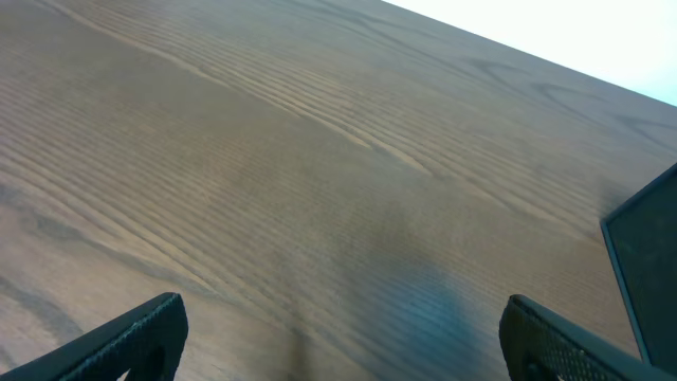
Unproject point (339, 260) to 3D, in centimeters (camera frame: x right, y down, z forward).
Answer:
(-0.2, 5.0, 24.6)

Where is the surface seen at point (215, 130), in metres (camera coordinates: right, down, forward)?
(-0.114, -0.055, 0.309)

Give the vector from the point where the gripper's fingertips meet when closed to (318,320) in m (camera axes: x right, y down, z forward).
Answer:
(-0.013, 0.048, 0.122)

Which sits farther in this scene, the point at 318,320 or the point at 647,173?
the point at 647,173

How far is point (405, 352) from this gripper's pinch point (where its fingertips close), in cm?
14.1

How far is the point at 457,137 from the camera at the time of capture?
361 millimetres

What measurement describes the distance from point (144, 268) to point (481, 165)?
0.981 feet

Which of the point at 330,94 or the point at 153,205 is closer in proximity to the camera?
the point at 153,205

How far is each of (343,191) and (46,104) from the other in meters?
0.271

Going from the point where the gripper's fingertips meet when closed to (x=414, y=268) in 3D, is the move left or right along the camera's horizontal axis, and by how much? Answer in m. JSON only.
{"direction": "right", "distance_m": 0.054}

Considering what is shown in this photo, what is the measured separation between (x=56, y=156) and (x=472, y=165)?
1.170 ft

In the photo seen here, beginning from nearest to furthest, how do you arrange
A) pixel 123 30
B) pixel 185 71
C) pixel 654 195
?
pixel 654 195
pixel 185 71
pixel 123 30

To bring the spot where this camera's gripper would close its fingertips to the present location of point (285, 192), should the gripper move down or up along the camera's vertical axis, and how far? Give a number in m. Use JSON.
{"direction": "up", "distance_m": 0.033}

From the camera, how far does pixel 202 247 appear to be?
0.236m

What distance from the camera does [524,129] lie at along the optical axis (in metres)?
0.390

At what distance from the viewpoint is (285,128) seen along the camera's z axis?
326 millimetres

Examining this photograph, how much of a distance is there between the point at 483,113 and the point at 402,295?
0.853 feet

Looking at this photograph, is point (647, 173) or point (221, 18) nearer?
point (647, 173)

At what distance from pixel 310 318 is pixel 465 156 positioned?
0.223m

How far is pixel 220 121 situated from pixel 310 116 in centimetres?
8.5

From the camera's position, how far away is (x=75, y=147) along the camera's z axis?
272mm

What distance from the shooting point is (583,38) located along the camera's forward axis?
1.626ft

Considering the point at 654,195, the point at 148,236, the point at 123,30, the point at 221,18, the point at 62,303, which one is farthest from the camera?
the point at 221,18

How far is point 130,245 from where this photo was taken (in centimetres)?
22.8

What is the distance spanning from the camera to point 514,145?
0.368 meters

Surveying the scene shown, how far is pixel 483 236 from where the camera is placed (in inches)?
11.03

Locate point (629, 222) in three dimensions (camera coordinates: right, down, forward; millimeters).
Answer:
(236, 26, 278)
